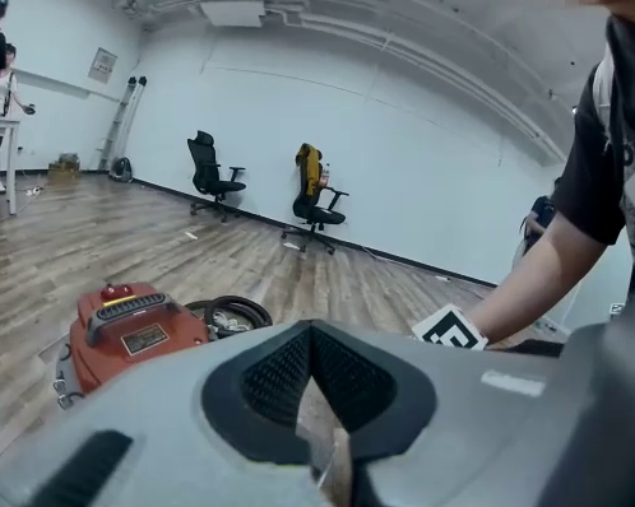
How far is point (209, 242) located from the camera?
5.075 ft

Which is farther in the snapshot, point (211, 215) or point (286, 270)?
point (211, 215)

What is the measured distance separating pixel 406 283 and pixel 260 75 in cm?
342.4

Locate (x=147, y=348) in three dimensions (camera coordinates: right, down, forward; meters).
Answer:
(-0.226, 0.138, 0.199)

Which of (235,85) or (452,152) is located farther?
(452,152)

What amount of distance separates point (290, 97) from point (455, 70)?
90.84 inches

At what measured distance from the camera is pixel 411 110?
7.138 ft

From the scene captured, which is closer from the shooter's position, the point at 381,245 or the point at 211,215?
the point at 211,215

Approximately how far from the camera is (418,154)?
2.383 meters

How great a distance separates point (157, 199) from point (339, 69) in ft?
10.601

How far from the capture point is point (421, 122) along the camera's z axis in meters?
2.231

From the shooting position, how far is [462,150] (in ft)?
7.652

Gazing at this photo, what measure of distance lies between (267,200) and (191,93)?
2.237m

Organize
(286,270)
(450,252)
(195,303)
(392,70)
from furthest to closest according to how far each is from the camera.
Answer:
1. (450,252)
2. (392,70)
3. (286,270)
4. (195,303)

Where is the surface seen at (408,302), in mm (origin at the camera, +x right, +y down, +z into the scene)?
(809, 451, 1648)

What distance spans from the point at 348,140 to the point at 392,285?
1.948 metres

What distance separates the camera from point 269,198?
2.629m

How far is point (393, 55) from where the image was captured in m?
1.821

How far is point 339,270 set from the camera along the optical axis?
6.267 ft

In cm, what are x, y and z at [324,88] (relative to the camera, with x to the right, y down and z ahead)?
(12.9, -228.5, 210.5)

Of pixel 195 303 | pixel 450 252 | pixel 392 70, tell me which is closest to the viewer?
pixel 195 303

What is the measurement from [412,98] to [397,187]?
138.4 centimetres

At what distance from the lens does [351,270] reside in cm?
198.2
